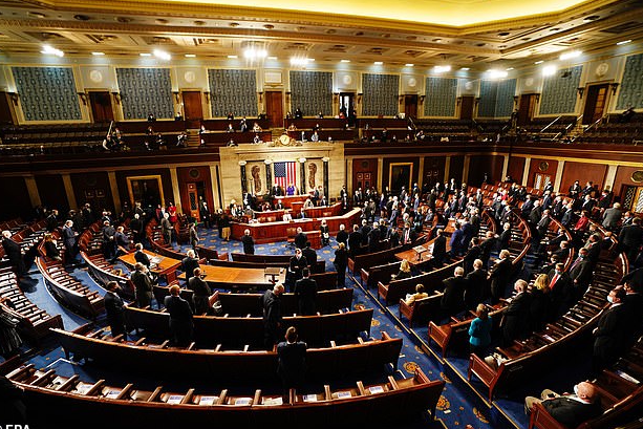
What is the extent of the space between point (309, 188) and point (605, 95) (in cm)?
1691

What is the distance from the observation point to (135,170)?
14872 millimetres

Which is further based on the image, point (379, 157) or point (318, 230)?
point (379, 157)

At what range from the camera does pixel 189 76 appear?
59.4 ft

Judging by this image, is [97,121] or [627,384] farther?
[97,121]

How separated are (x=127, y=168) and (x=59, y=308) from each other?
935cm

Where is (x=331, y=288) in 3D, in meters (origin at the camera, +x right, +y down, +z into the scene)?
(0.28, 1.97, 7.92)

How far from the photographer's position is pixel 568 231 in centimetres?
921

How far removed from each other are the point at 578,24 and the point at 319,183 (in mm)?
13686

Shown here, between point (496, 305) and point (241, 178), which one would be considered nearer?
point (496, 305)

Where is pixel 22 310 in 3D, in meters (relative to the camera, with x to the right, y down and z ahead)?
(-6.22, 2.01, 6.19)

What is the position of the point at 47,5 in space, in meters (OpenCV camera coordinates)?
(-9.11, -6.94, 9.98)

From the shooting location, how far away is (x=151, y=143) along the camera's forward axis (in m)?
16.2

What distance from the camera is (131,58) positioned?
55.7 feet

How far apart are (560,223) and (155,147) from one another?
1833 centimetres

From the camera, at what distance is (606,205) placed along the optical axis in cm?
1156

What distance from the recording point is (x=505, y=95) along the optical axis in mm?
22626

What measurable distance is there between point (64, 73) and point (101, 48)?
9.94ft

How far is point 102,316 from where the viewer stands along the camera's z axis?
6.85 m

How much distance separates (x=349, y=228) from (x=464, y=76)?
17025 millimetres

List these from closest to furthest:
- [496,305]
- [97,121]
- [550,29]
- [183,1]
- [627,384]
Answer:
[627,384] → [496,305] → [183,1] → [550,29] → [97,121]

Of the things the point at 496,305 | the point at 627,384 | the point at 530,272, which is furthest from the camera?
the point at 530,272

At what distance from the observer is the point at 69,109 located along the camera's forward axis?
663 inches
